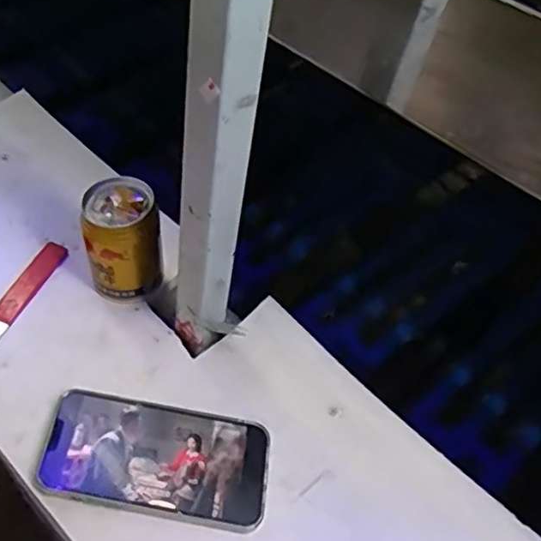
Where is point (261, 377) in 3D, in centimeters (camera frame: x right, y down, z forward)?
(-1.0, 8.7, 52.1)

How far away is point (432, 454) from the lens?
1.638ft

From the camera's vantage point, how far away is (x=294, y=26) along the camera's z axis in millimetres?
415

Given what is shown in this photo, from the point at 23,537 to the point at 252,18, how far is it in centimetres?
102.8

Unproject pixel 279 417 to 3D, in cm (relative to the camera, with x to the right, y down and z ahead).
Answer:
(0.5, 11.5, 50.3)

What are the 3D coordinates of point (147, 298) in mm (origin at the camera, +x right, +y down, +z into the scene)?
(-109, 25, 549)

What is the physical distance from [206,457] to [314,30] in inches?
11.92

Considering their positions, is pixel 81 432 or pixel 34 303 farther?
pixel 34 303

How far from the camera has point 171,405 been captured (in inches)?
19.24

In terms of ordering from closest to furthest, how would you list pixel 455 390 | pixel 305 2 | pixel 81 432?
pixel 305 2, pixel 81 432, pixel 455 390

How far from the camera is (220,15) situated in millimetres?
306

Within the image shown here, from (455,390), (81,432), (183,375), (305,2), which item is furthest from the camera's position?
(455,390)

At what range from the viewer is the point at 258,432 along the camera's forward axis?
48.3 cm

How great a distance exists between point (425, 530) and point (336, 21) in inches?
13.74

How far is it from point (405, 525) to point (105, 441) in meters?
0.219

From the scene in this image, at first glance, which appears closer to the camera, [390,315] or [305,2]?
[305,2]

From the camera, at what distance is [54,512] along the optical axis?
43.0 cm

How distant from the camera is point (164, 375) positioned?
0.505 m

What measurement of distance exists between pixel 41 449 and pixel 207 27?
12.38 inches

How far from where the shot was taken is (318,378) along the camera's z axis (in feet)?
1.731

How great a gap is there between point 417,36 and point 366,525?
0.338m

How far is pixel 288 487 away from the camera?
1.542ft

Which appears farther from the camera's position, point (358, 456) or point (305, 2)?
point (358, 456)
